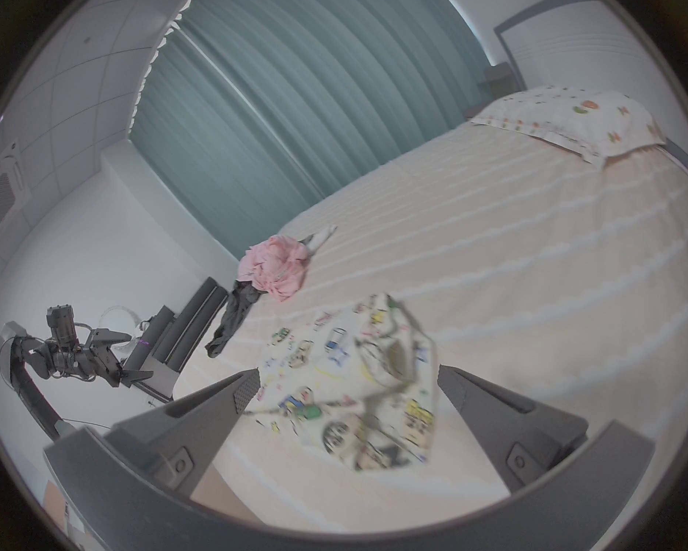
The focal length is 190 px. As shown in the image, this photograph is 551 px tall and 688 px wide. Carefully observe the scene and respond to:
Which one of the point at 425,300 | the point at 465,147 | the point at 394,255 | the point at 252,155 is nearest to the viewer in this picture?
the point at 425,300

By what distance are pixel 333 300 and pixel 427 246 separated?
211 millimetres

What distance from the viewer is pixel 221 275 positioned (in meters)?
2.248

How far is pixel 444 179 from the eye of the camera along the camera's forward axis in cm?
46.1

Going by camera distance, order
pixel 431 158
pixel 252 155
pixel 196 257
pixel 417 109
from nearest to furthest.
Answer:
pixel 431 158 → pixel 417 109 → pixel 252 155 → pixel 196 257

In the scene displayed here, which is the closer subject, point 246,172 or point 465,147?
point 465,147

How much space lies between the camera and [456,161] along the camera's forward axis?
1.631ft

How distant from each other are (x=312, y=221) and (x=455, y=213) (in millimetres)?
805

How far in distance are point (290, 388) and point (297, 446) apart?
0.090m

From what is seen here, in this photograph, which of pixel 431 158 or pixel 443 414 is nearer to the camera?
pixel 443 414

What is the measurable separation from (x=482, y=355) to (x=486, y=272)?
113 mm

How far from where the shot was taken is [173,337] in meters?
1.557

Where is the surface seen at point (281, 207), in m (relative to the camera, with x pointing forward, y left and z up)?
(1.766, 0.611, 0.672)

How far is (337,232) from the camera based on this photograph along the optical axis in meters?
0.647

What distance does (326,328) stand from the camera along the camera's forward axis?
10.87 inches

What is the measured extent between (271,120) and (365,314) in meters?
1.707

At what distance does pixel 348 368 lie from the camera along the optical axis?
0.183 m

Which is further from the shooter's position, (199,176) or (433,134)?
(199,176)

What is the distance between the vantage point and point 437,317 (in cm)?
22.4

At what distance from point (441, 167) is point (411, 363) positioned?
2.023 feet

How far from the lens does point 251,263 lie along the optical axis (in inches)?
24.27

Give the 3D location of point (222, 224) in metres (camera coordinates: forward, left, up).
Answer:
(2.073, 1.506, 0.634)

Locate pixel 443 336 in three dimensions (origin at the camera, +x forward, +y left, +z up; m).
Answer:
(0.203, -0.118, -0.071)
